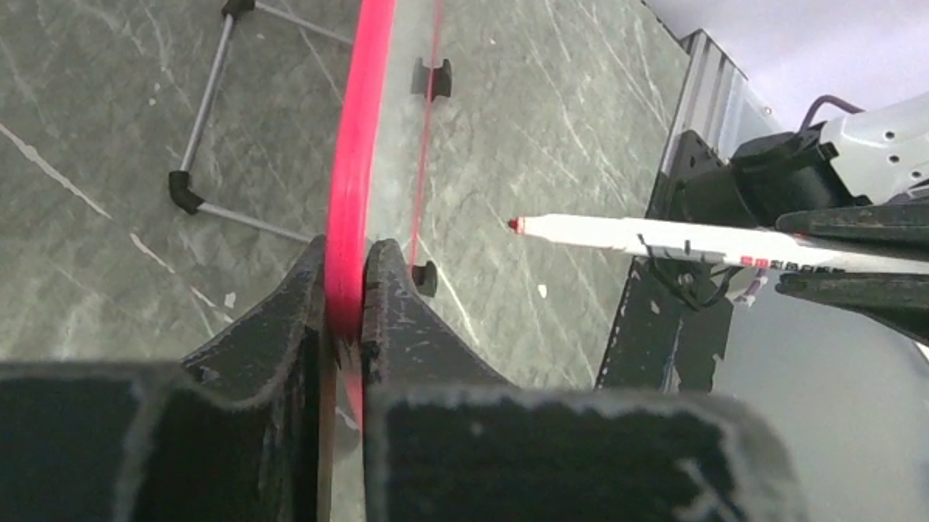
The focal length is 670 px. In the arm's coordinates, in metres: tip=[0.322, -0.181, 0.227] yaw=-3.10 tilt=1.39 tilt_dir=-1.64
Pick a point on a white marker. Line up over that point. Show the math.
White marker: at (661, 239)
Going straight down, the gripper lands at: (121, 386)
Offset right in the picture ~ 0.081 m
Offset up in the picture ~ 0.014 m
Picture right, in the arm's axes = (cos(yaw), sin(yaw)) = (cos(-3.10), sin(-3.10)) = (-0.999, -0.042)
Picture up, in the arm's axes = (-sin(yaw), cos(yaw)) = (0.042, -0.999)
Move = offset right * picture right + offset up * picture up = 0.081 * (-0.999, -0.042) + 0.014 * (0.042, -0.999) = (-0.080, -0.017) m
New position = tip + move = (0.322, -0.181) + (-0.080, -0.017) = (0.242, -0.198) m
Length of the move = sqrt((-0.080)**2 + (-0.017)**2) = 0.082 m
Already lined up (within 0.02 m)? 0.082 >= 0.02, so no
